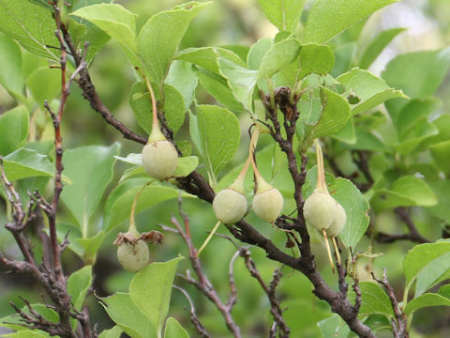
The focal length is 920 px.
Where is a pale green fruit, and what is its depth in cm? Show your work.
Position in the image: (159, 159)
Endpoints: (157, 141), (162, 179)
Span in pixels = sqrt((162 - 157)^2 + (179 - 141)^2) = 38 px
Actual span ≈ 1.2 cm
Depth = focal length * actual span / span in pixels = 920 * 1.2 / 38 = 29.1 cm
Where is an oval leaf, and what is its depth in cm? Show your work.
Position in the image: (154, 290)
Endpoints: (152, 325), (159, 263)
Span in pixels = sqrt((159 - 152)^2 + (325 - 263)^2) = 62 px
Actual span ≈ 2.2 cm
Depth = focal length * actual span / span in pixels = 920 * 2.2 / 62 = 32.6 cm
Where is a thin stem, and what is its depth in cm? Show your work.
Position in the image: (153, 107)
Endpoints: (144, 75), (157, 131)
Span in pixels = sqrt((157 - 144)^2 + (131 - 75)^2) = 57 px
Actual span ≈ 1.8 cm
Depth = focal length * actual span / span in pixels = 920 * 1.8 / 57 = 29.1 cm
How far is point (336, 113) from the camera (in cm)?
30.0
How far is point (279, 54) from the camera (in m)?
0.281
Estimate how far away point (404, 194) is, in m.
0.408
